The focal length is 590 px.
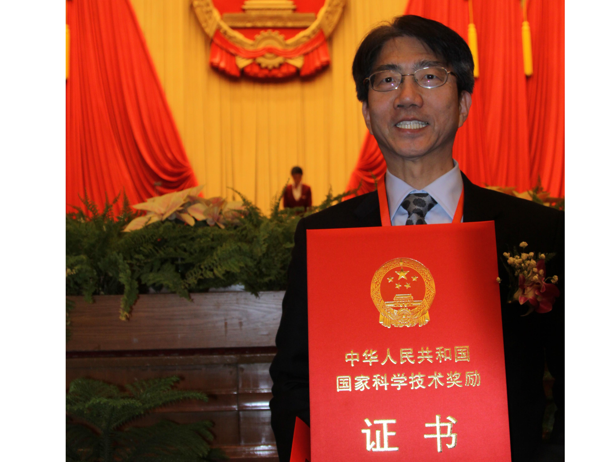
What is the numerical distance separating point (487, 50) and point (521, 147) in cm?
103

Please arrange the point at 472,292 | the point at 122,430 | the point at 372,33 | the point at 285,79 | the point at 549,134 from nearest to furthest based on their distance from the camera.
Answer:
1. the point at 472,292
2. the point at 372,33
3. the point at 122,430
4. the point at 549,134
5. the point at 285,79

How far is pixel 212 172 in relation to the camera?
22.4 ft

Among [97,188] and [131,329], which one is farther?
[97,188]

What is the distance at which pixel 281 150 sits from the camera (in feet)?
22.8

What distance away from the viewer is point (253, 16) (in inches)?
255

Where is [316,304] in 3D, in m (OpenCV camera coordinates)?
(0.01, 0.10, 0.77)

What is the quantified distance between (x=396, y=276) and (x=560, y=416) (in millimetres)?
398

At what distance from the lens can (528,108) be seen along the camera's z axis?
19.1 ft

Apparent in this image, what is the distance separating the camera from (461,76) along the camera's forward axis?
106 cm

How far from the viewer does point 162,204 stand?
1921mm

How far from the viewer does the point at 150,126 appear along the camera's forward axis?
20.9 feet

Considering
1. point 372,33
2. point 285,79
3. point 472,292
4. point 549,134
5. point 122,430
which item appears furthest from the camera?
point 285,79

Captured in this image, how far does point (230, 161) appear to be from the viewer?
22.8 ft

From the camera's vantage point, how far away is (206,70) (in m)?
6.82

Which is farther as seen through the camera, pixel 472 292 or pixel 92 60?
pixel 92 60

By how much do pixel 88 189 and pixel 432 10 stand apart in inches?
158

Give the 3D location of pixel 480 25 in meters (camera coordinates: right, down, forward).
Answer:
(1.72, -2.04, 5.86)

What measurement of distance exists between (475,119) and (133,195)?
3.61 m

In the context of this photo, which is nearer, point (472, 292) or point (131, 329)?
point (472, 292)

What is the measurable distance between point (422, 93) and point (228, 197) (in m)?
5.90

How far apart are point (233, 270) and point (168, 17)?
5.76m

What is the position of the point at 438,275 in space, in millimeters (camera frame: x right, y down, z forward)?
(166, 56, 750)
